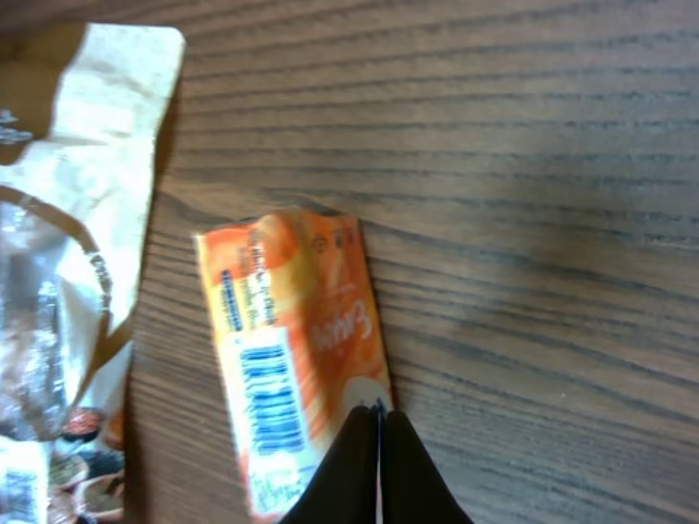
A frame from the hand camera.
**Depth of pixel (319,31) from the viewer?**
The depth is 155 millimeters.

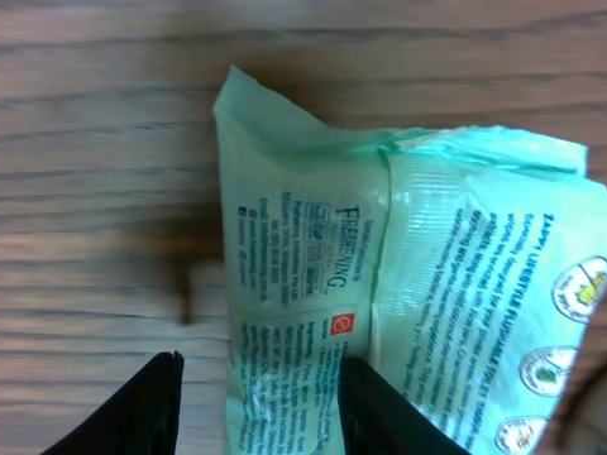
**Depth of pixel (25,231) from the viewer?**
The depth is 90 millimeters.

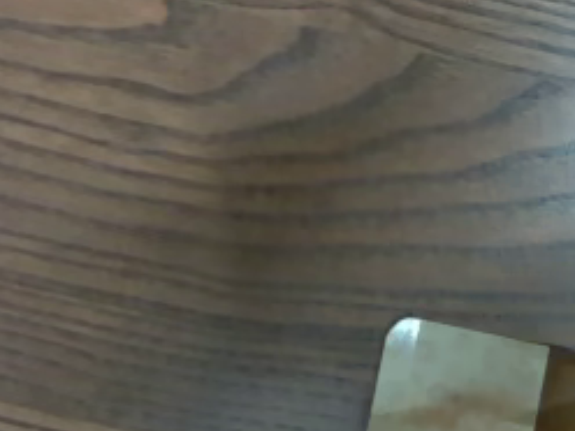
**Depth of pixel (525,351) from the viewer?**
The depth is 192 millimeters.

